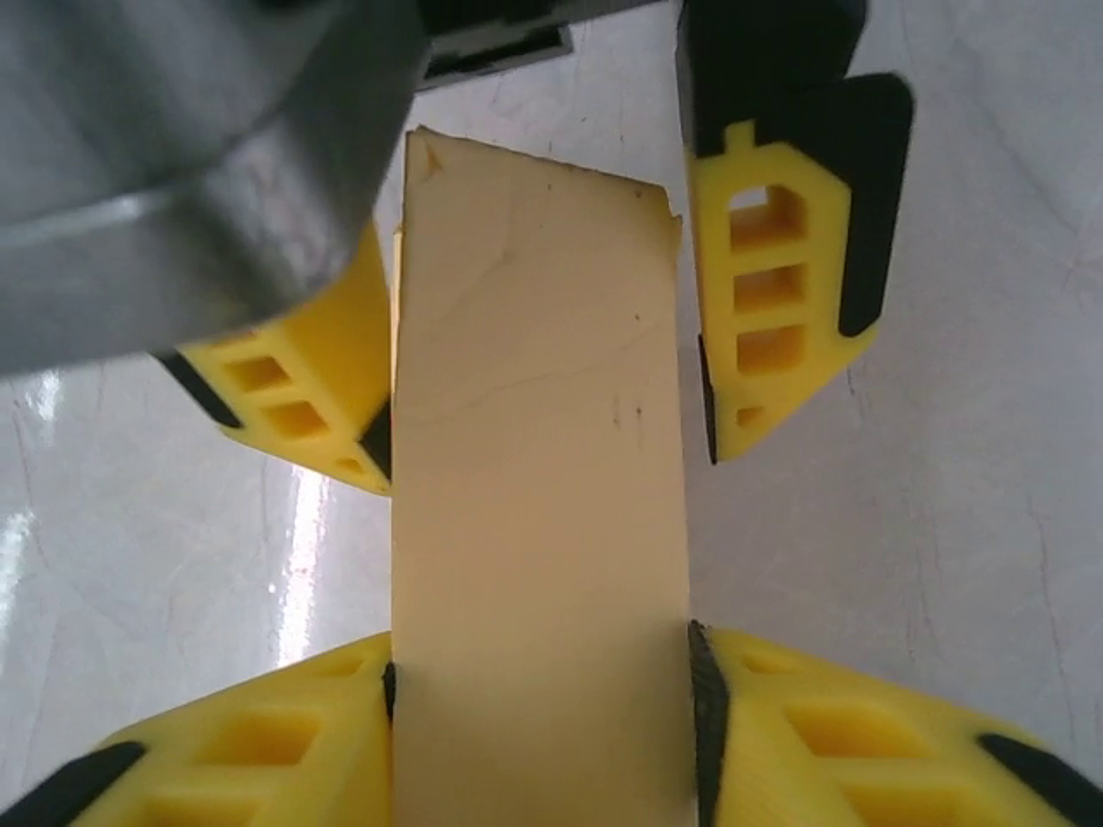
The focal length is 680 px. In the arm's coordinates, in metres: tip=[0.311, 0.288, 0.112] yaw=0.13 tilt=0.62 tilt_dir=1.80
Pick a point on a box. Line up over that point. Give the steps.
Box: at (536, 481)
Where the gripper would land: (554, 671)
Gap right in the image: about -0.002 m
Gap up in the image: about 0.025 m
Image right, in the arm's axes = (cos(yaw), sin(yaw)) = (cos(0.13), sin(0.13)) = (0.992, 0.130)
Image up, in the arm's axes = (-sin(yaw), cos(yaw)) = (-0.130, 0.992)
Move = gap right * image right + gap up * image up = -0.002 * (0.992, 0.130) + 0.025 * (-0.130, 0.992) = (-0.005, 0.025) m
New position = tip + move = (0.311, 0.288) + (-0.005, 0.025) = (0.306, 0.313) m
Distance to move = sqrt((-0.005)^2 + 0.025^2) = 0.025 m
Lined up before moving (within 0.02 m)? 0.025 >= 0.02, so no
